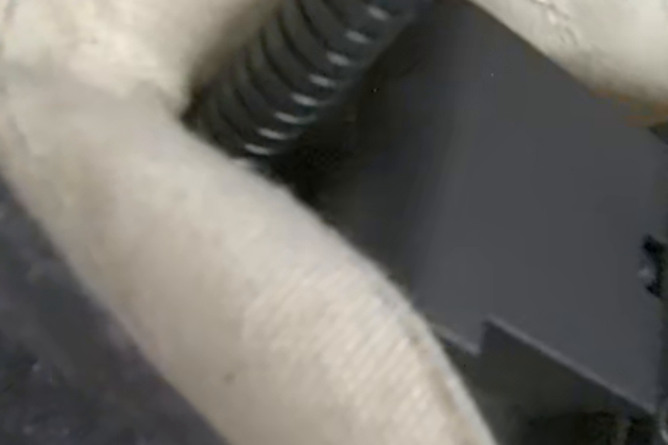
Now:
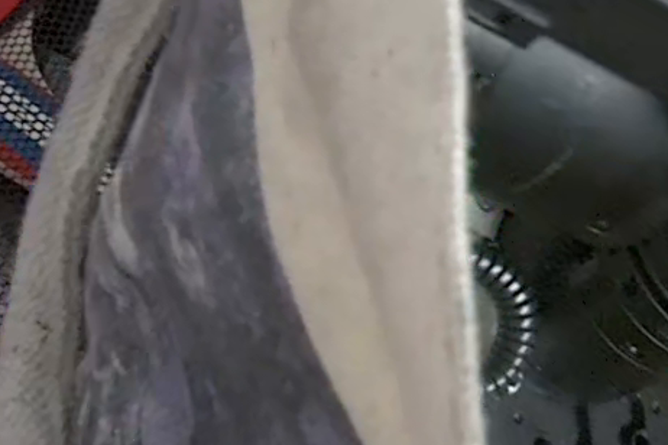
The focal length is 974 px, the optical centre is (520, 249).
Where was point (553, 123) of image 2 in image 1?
moved
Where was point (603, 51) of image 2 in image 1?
moved
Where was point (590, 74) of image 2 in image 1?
moved
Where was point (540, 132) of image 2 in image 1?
moved
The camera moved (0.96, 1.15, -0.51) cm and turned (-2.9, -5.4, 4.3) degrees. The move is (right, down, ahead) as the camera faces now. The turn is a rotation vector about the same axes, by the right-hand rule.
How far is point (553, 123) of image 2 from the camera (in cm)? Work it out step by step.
Match in image 1: it moved, so can't triangulate
Depth by eye ≈ 13.9 cm
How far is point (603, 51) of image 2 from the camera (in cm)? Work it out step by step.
Match in image 1: it moved, so can't triangulate
Depth by eye ≈ 12.9 cm
